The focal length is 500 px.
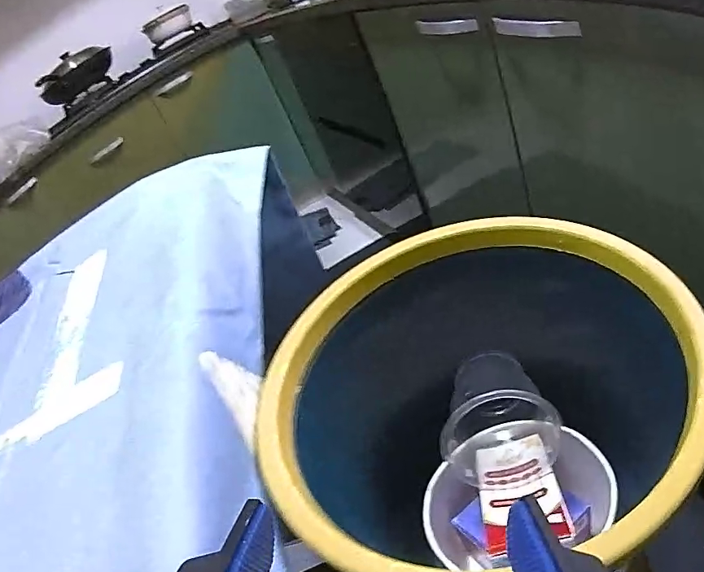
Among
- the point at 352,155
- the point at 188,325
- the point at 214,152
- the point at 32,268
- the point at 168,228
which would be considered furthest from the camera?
the point at 214,152

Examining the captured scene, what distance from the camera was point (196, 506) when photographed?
0.562 ft

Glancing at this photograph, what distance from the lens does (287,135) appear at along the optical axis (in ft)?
5.953

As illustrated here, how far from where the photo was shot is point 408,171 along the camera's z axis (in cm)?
113.1

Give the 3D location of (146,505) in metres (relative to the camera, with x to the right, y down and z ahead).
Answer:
(-0.084, 0.083, 0.173)

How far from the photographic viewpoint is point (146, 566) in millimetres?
150

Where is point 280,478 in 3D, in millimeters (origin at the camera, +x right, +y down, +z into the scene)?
(-34, 86, 214)

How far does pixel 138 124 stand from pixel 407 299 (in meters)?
1.591

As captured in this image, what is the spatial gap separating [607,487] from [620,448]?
0.029 m

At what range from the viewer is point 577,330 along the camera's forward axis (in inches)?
11.45

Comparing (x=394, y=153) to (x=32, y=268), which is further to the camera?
(x=394, y=153)

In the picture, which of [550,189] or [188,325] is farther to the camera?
[550,189]

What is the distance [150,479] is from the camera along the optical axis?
184 mm

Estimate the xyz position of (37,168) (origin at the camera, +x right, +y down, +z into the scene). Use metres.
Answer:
(-1.089, -0.463, 1.471)

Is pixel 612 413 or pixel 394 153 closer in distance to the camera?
pixel 612 413

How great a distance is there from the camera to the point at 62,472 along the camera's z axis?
21.1 cm

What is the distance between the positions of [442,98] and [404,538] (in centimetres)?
70.7

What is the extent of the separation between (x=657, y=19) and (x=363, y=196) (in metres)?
1.438

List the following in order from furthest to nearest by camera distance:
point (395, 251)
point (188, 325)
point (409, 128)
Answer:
1. point (409, 128)
2. point (395, 251)
3. point (188, 325)

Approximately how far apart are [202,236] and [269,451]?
0.183 meters

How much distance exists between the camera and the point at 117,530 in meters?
0.169

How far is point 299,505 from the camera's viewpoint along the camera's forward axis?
199 mm

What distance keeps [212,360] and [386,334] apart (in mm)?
118
